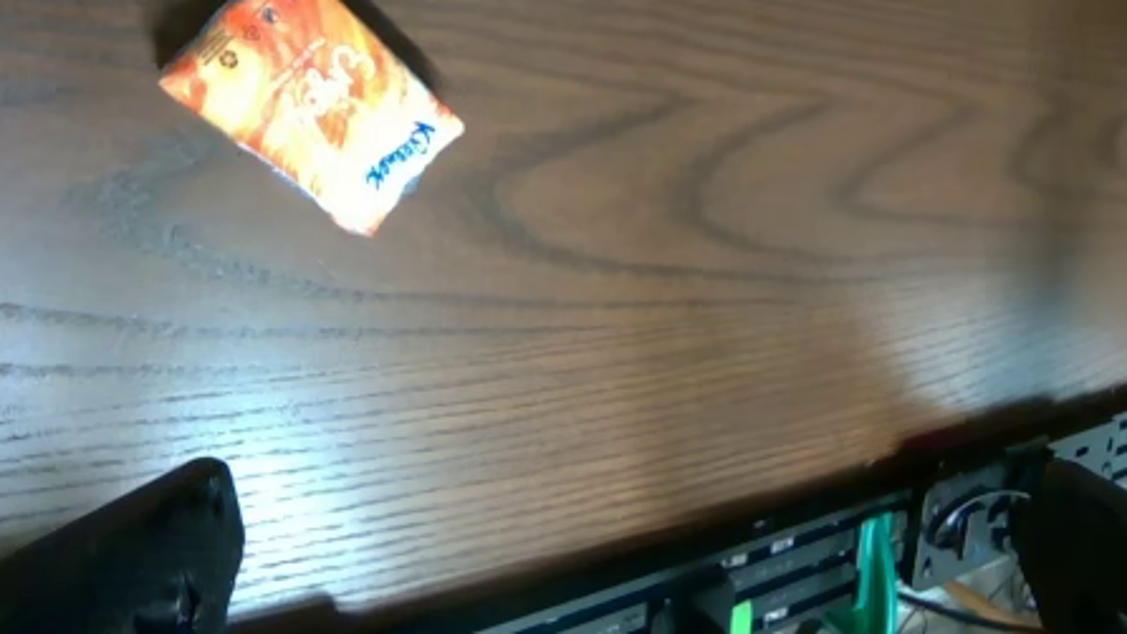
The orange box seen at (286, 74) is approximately 5 centimetres in width.
